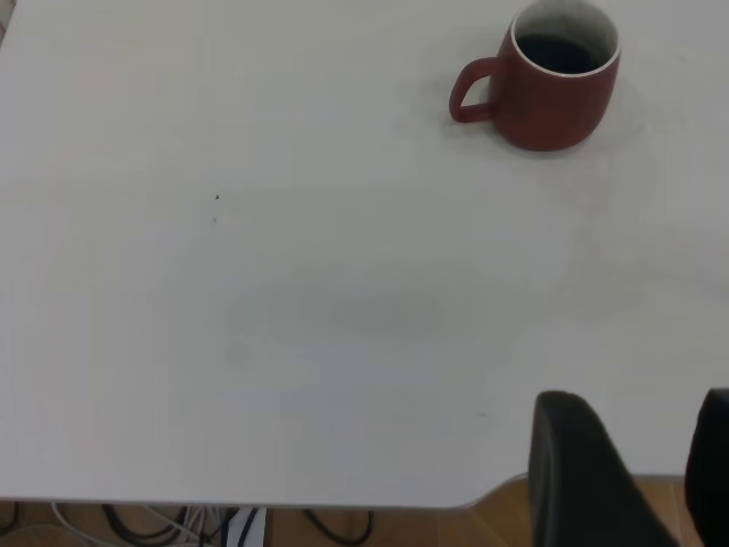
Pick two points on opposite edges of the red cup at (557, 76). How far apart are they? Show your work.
Real size ≈ 8.8 cm
Edges: (498, 52), (609, 97)
Size in pixels = √((609 - 498)² + (97 - 52)²) = 120 px
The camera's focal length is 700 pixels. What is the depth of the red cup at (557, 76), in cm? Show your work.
Distance from the camera = focal length · real size / size in pixels = 700 · 8.8 / 120 = 51.3 cm
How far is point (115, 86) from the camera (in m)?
0.59
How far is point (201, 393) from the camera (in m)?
0.48
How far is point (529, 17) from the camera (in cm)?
52.0
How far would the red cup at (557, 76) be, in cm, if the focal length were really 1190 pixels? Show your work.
Distance from the camera = focal length · real size / size in pixels = 1190 · 8.8 / 120 = 87.3 cm
